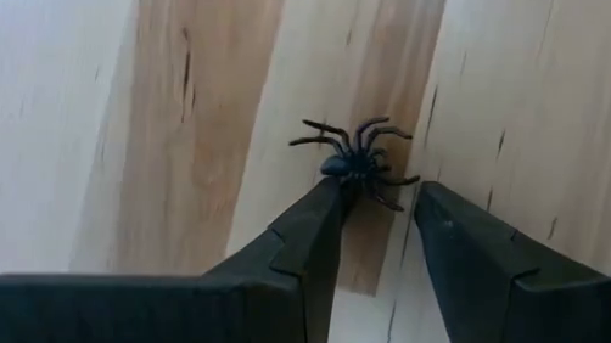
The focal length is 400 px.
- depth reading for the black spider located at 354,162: 94 mm
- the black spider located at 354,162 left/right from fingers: left by 9 mm
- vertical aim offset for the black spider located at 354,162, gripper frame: up by 16 mm
